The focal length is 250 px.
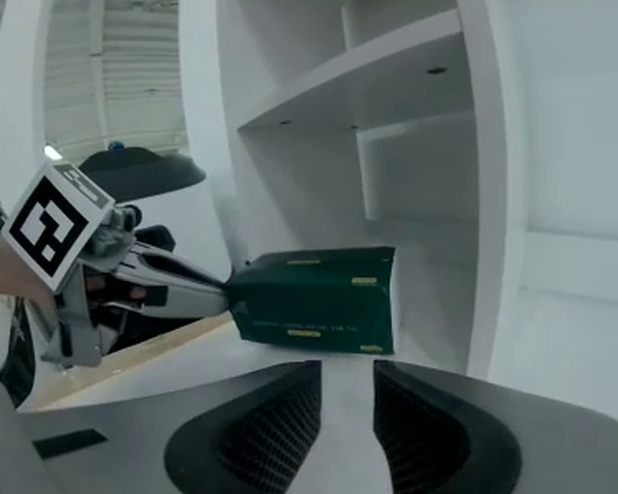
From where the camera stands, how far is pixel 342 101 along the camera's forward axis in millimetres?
215

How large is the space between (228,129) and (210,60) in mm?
874

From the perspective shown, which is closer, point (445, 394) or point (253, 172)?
point (445, 394)

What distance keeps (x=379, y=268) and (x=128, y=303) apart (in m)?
0.211

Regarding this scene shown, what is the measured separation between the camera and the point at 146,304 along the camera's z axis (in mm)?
193

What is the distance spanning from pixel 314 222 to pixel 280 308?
185mm

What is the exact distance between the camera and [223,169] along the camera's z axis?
37.22 inches

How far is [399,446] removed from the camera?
0.267 ft

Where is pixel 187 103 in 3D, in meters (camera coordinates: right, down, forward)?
(-0.648, -0.725, 1.145)

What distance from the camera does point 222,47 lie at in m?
0.249

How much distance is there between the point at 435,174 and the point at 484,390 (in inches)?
13.41

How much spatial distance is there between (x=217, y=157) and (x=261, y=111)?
0.847m

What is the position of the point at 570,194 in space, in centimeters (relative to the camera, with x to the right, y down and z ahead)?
(31.6, -6.3, 20.1)

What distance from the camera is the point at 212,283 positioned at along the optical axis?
0.244 m

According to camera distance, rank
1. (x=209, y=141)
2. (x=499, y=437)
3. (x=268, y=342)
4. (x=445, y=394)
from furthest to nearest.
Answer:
1. (x=209, y=141)
2. (x=268, y=342)
3. (x=445, y=394)
4. (x=499, y=437)

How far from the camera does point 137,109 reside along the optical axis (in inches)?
126.37

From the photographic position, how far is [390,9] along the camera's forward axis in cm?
29.1

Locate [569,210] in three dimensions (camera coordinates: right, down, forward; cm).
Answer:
(31.8, -4.2, 20.8)

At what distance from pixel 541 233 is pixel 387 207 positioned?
9.73 inches

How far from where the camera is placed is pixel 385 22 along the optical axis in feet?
1.008

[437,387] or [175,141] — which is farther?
[175,141]

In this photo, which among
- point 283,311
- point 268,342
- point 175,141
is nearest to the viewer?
point 283,311

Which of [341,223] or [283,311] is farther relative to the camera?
[341,223]
